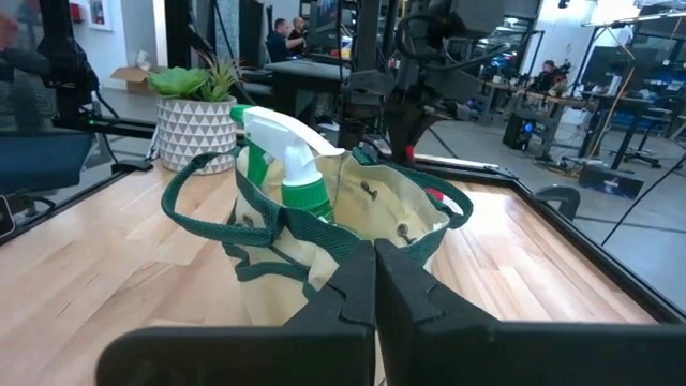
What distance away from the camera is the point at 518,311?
374 millimetres

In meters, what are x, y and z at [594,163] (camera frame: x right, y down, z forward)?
(3.077, -0.385, 4.152)

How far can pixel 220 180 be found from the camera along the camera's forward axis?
59.0 cm

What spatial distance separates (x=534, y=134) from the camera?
210.17 inches

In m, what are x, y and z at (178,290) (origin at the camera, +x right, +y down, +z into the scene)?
(-0.156, 0.092, 0.334)

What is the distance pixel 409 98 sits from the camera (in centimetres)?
44.1

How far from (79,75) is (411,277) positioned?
2.871ft

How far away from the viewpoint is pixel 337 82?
1159 mm

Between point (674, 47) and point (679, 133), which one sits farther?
point (679, 133)

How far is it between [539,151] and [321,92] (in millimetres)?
4875

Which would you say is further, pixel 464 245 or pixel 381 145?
pixel 381 145

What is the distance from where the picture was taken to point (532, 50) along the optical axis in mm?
5124

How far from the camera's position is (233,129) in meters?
0.620

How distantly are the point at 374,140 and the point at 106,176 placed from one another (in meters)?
0.547

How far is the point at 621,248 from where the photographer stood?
2.572 metres

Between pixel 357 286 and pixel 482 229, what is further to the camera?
pixel 482 229

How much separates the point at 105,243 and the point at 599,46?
553.8 centimetres
